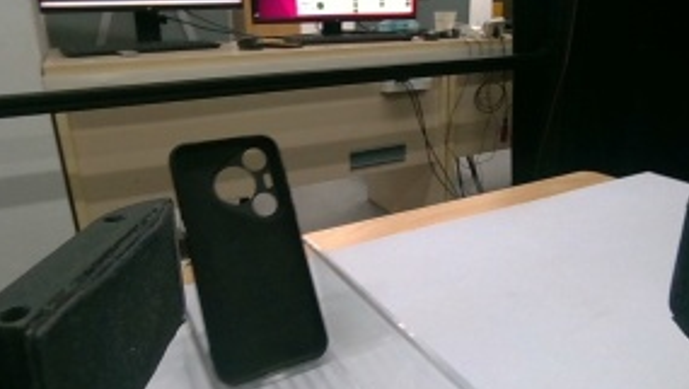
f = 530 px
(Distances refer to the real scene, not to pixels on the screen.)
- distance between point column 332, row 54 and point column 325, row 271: 1.27 metres.
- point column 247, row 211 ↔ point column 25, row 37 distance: 1.12 metres.
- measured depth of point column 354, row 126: 1.68 metres.
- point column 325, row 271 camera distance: 0.35 metres.
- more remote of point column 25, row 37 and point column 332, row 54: Point column 332, row 54.
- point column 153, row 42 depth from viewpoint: 1.71 metres.
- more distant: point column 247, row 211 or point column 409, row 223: Point column 409, row 223.
